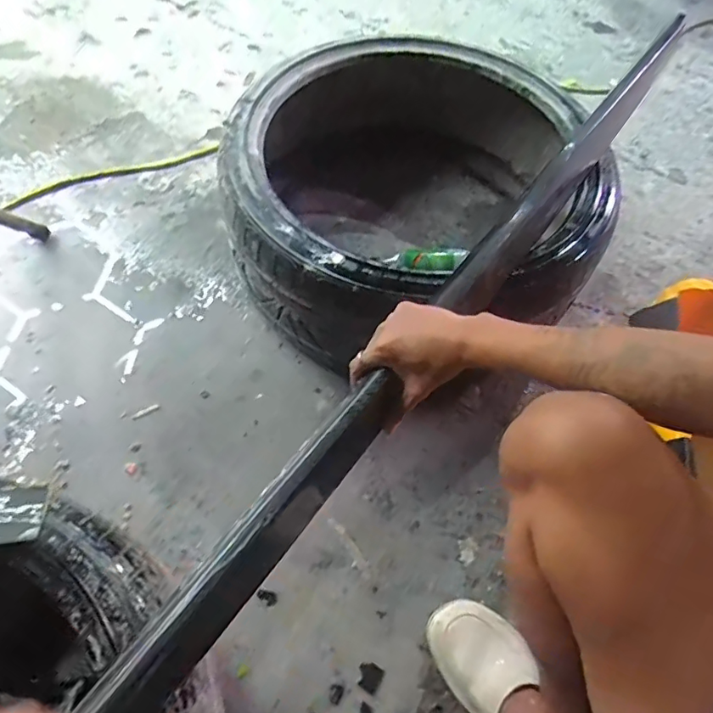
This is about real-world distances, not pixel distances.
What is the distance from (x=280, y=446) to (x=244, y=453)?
0.058 meters

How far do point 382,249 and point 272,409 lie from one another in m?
0.414

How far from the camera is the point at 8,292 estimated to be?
937mm

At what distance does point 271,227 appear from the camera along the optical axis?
714 millimetres

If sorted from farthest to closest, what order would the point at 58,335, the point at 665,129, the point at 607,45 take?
1. the point at 607,45
2. the point at 665,129
3. the point at 58,335

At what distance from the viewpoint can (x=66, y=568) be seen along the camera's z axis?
49.2cm

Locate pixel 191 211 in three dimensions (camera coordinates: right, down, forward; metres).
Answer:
(-0.340, -0.298, 1.069)

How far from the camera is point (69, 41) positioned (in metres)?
1.416

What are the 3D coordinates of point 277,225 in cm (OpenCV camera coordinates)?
(-10.9, -18.0, 71.4)

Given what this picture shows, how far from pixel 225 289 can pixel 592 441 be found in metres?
0.737

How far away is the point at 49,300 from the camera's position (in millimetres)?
932

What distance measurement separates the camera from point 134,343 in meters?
0.887

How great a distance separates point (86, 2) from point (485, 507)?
167.4cm

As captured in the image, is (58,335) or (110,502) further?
(58,335)

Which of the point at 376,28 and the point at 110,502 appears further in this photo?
the point at 376,28

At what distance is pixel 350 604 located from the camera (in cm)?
70.3

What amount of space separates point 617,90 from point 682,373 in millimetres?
577

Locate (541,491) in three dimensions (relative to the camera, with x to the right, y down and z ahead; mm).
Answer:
(137, 100, 385)

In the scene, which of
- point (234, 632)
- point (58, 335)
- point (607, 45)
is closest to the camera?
point (234, 632)

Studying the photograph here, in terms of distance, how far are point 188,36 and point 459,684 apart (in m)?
1.612

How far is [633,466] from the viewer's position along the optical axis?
1.217ft

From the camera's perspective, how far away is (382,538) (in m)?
0.755

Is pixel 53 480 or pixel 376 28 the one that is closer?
pixel 53 480
